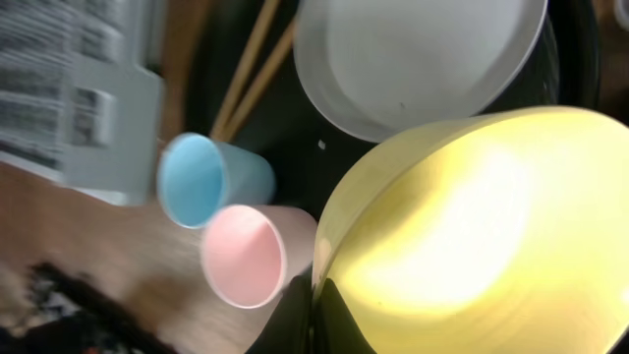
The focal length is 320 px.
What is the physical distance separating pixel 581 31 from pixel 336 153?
0.610ft

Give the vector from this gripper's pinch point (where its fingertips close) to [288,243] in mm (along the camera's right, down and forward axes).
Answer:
(-17, 13, 136)

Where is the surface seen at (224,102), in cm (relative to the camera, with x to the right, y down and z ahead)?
(-9.7, -8.2, 35.5)

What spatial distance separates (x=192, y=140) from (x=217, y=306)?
207 mm

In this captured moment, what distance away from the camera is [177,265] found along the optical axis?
1.305 ft

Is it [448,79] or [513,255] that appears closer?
[513,255]

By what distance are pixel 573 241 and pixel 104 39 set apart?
445 millimetres

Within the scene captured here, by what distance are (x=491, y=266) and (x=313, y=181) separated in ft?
0.59

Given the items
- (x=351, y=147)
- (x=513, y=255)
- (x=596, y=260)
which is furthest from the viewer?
(x=351, y=147)

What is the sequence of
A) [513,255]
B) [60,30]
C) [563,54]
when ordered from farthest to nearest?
[60,30], [563,54], [513,255]

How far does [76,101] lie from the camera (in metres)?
0.34

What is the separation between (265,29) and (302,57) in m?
0.07

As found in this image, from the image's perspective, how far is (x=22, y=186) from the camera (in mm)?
601

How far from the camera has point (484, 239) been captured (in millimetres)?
148

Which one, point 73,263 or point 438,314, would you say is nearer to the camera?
point 438,314

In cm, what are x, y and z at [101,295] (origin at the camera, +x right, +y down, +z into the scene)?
(-31.6, 17.9, 47.6)

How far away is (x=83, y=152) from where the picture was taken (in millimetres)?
347

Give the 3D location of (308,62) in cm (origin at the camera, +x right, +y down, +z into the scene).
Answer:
(-0.3, -10.4, 28.9)

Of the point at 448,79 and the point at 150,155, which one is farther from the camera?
the point at 150,155

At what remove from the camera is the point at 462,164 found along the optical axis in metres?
0.14

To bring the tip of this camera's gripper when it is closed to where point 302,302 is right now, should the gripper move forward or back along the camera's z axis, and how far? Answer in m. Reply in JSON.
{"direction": "back", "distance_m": 0.019}

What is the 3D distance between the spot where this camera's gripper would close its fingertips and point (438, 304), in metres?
0.09

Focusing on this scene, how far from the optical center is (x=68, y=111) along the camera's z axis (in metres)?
0.33

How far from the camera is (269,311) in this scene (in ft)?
1.08

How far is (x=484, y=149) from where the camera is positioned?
133 mm

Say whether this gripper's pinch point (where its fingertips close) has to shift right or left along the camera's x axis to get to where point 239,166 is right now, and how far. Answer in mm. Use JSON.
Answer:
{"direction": "left", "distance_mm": 59}

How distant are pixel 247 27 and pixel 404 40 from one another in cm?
17.3
